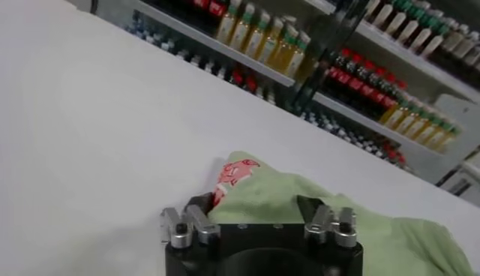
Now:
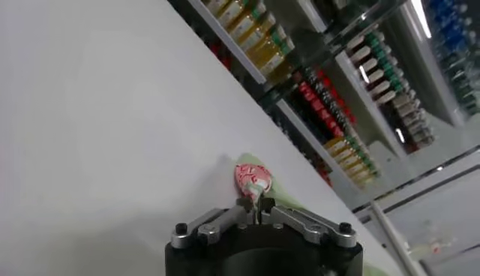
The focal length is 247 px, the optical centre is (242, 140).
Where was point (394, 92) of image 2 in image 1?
[440, 36]
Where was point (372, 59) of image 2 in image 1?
[399, 14]
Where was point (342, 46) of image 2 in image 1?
[359, 16]
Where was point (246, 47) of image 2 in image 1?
[264, 59]
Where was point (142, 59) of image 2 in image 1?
[164, 118]
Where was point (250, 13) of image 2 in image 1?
[256, 28]
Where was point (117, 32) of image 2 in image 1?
[139, 105]
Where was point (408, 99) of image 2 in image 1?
[461, 36]
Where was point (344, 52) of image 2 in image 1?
[364, 20]
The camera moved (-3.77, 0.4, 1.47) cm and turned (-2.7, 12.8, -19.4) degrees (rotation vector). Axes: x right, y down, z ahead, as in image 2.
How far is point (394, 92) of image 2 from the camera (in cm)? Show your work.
In image 1: (440, 36)
Lens distortion: small
Without the rotation = (440, 36) rotated by (2.7, -12.8, 19.4) degrees = (385, 93)
Disparity in x = 385 − 394 = -9 px, too small to triangulate
Estimated depth ≈ 130.9 cm
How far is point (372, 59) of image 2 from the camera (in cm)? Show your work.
In image 1: (399, 14)
Lens distortion: small
Without the rotation = (399, 14) rotated by (2.7, -12.8, 19.4) degrees = (363, 61)
Disparity in x = 363 − 372 = -9 px, too small to triangulate
Estimated depth ≈ 122.1 cm
